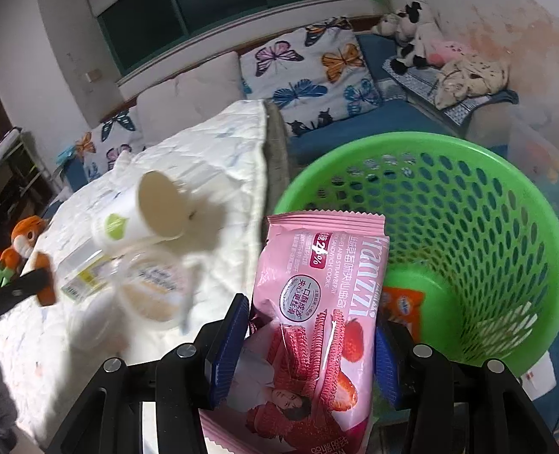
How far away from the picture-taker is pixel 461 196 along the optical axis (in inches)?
10.21

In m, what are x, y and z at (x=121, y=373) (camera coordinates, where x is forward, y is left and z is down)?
(0.060, 0.050, 0.044)

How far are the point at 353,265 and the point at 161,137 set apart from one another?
1.293 metres

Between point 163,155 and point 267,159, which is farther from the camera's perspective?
point 163,155

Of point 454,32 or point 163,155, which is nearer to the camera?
point 163,155

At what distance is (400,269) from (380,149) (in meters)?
0.224

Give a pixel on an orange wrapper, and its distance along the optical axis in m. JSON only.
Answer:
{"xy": [403, 304], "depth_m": 0.356}

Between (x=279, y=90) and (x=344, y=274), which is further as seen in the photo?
(x=279, y=90)

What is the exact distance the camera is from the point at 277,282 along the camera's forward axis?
111 millimetres

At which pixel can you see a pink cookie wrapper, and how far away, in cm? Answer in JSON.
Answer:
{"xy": [323, 299], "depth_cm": 10.2}

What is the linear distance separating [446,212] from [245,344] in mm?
304

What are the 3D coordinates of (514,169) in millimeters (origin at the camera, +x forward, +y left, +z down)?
(183, -239, -62)

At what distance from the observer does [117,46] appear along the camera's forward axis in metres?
1.509

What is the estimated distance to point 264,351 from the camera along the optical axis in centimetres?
9.9

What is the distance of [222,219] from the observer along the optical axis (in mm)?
265

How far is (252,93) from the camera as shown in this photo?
1.054m

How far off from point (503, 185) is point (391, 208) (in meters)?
0.154

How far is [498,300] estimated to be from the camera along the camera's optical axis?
0.688ft

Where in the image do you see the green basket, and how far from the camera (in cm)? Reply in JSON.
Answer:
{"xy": [471, 223], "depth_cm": 26.4}

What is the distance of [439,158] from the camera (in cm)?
25.2
